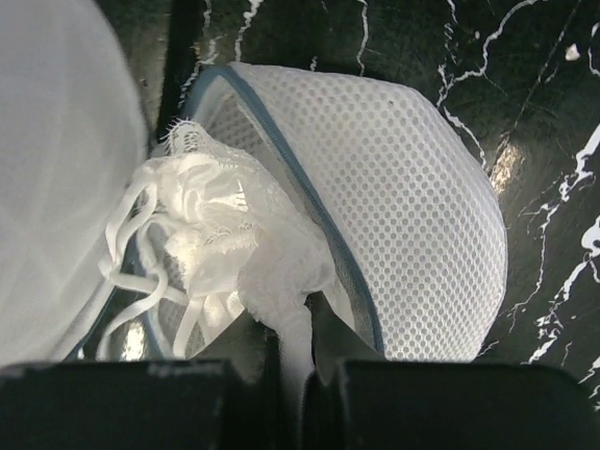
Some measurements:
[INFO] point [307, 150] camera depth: 17.9 centimeters
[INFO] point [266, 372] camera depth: 7.4 centimeters
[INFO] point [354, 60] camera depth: 19.6 centimeters
